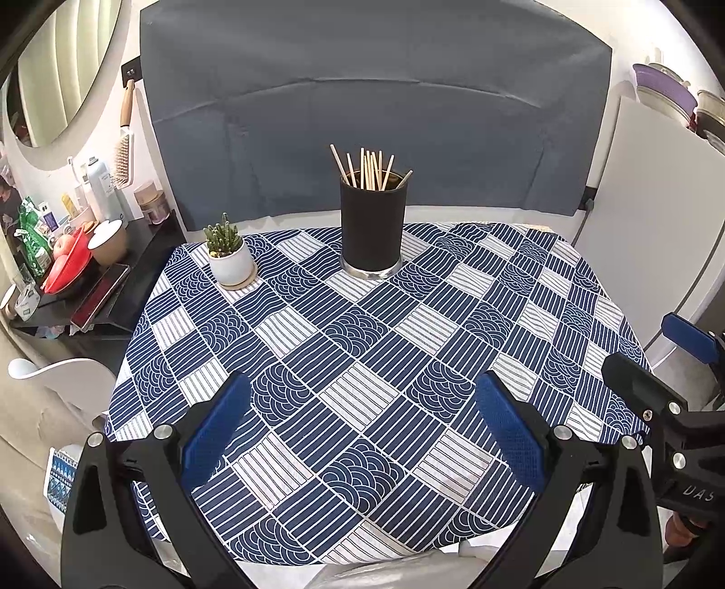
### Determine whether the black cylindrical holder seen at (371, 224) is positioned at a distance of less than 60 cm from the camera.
Yes

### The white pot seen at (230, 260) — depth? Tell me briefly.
I'd estimate 42.0 cm.

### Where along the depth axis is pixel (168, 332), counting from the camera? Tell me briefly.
39.3 cm, roughly.

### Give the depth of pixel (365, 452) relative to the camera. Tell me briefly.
Its depth is about 28.3 cm.

